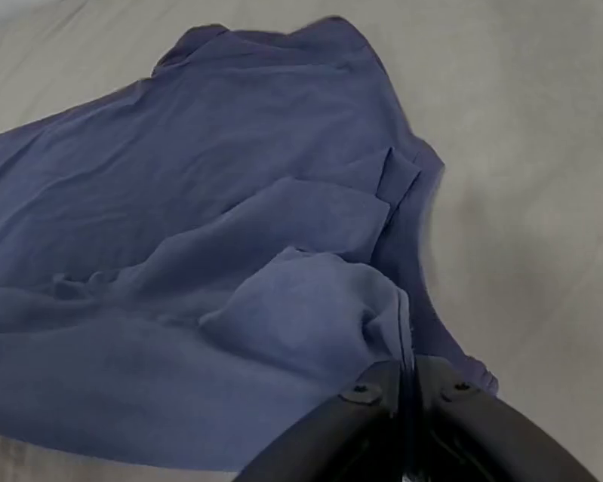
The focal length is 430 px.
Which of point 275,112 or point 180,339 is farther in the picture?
point 275,112

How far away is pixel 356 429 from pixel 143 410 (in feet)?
0.624

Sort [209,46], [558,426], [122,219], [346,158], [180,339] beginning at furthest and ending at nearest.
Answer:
[209,46]
[122,219]
[346,158]
[180,339]
[558,426]

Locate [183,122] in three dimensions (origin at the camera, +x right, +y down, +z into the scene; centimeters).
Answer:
(-10.6, -9.9, 36.3)

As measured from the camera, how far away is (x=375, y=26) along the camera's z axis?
0.391 metres

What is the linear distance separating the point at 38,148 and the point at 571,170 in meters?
0.510

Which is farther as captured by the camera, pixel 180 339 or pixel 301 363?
pixel 180 339

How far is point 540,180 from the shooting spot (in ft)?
0.791

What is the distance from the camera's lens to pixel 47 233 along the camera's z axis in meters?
0.339

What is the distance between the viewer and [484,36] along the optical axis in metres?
0.334

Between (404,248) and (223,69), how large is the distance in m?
0.255

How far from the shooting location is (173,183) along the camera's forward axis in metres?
0.327

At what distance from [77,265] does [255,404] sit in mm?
189

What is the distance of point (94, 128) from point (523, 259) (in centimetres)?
40.4

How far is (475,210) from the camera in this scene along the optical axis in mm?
247

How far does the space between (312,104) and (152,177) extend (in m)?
0.142

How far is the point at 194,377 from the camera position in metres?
0.226

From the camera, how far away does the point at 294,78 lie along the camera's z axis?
350mm

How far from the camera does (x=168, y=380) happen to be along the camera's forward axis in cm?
23.0

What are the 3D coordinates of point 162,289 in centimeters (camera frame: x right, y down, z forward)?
(-8.8, 3.1, 26.7)

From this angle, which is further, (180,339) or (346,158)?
(346,158)

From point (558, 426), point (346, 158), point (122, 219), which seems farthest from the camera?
point (122, 219)

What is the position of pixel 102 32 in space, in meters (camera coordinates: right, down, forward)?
(-0.357, -0.328, 0.634)
